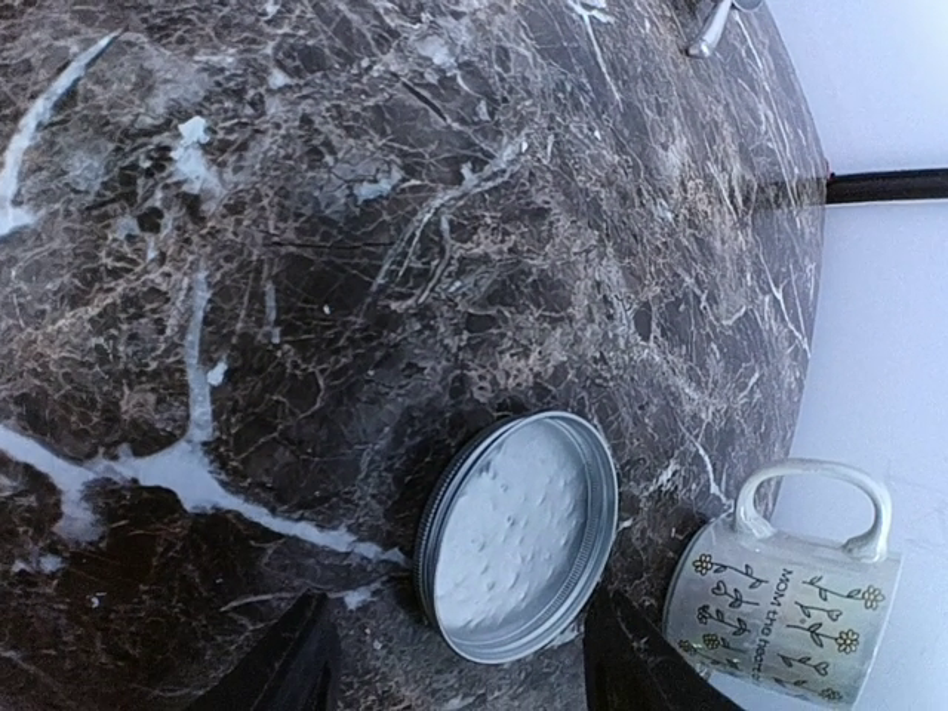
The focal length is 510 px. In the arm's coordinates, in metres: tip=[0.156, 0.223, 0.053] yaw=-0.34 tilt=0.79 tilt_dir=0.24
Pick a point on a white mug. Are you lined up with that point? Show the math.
White mug: at (772, 608)
Going straight down, the gripper lands at: (359, 549)
Offset right in the picture ≈ 0.171 m
Offset up in the picture ≈ -0.071 m
Picture right, in the arm's axes = (cos(yaw), sin(yaw)) = (cos(-0.34), sin(-0.34)) = (0.943, -0.333)
Picture up, in the arm's axes = (-sin(yaw), cos(yaw)) = (0.333, 0.943)
Move = offset right × picture right + offset up × picture up = 0.171 × (0.943, -0.333) + (-0.071) × (0.333, 0.943) = (0.138, -0.124) m
Target = tip + move = (0.156, 0.223) + (0.138, -0.124) = (0.294, 0.099) m
Distance to move = √(0.138² + (-0.124)²) = 0.186 m
Lined up (within 0.02 m)? 0.186 ≥ 0.02, so no
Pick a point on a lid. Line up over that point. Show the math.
Lid: at (519, 522)
Going straight down, the gripper lands at: (359, 549)
Offset right in the picture ≈ 0.056 m
Offset up in the picture ≈ -0.005 m, after correcting for the viewing angle (in raw pixels, the point is above the landing spot)
Picture right, in the arm's axes = (cos(yaw), sin(yaw)) = (cos(-0.34), sin(-0.34)) = (0.943, -0.333)
Picture up, in the arm's axes = (-sin(yaw), cos(yaw)) = (0.333, 0.943)
Move = offset right × picture right + offset up × picture up = 0.056 × (0.943, -0.333) + (-0.005) × (0.333, 0.943) = (0.051, -0.023) m
Target = tip + move = (0.156, 0.223) + (0.051, -0.023) = (0.207, 0.200) m
Distance to move = √(0.051² + (-0.023)²) = 0.056 m
Lined up to begin with (within 0.02 m)? 0.056 ≥ 0.02, so no
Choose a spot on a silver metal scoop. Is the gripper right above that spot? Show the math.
Silver metal scoop: at (702, 48)
Going straight down, the gripper lands at: (359, 549)
Offset right in the picture ≈ 0.197 m
Offset up in the picture ≈ 0.218 m
Picture right, in the arm's axes = (cos(yaw), sin(yaw)) = (cos(-0.34), sin(-0.34)) = (0.943, -0.333)
Picture up, in the arm's axes = (-sin(yaw), cos(yaw)) = (0.333, 0.943)
Move = offset right × picture right + offset up × picture up = 0.197 × (0.943, -0.333) + 0.218 × (0.333, 0.943) = (0.258, 0.140) m
Target = tip + move = (0.156, 0.223) + (0.258, 0.140) = (0.414, 0.363) m
Distance to move = √(0.258² + 0.140²) = 0.294 m
Lined up (within 0.02 m)? 0.294 ≥ 0.02, so no
